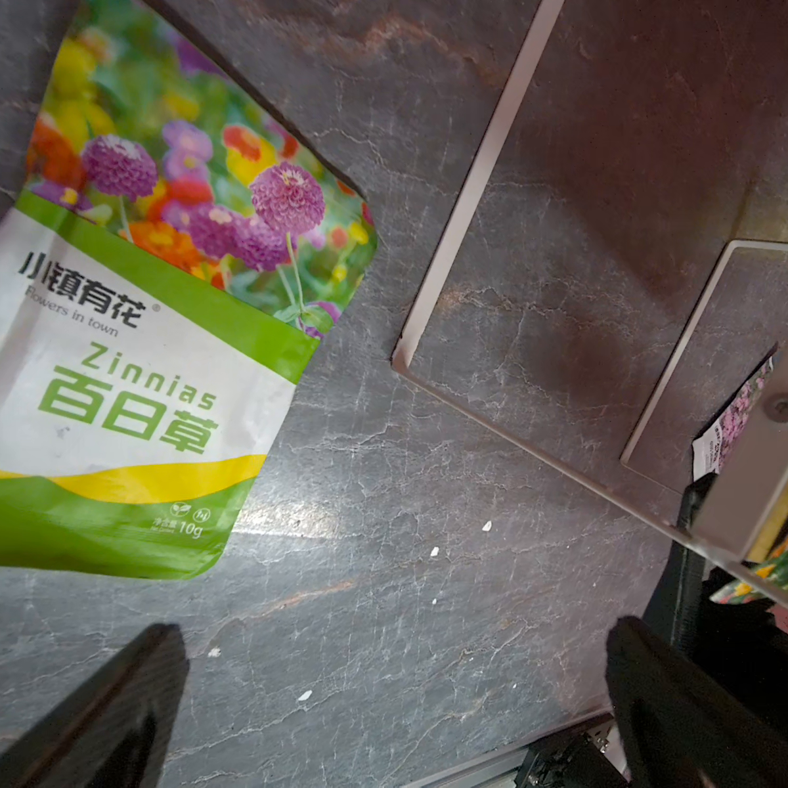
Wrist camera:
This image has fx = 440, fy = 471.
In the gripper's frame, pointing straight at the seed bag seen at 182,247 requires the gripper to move up.
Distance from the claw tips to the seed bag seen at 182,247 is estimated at 136 mm.
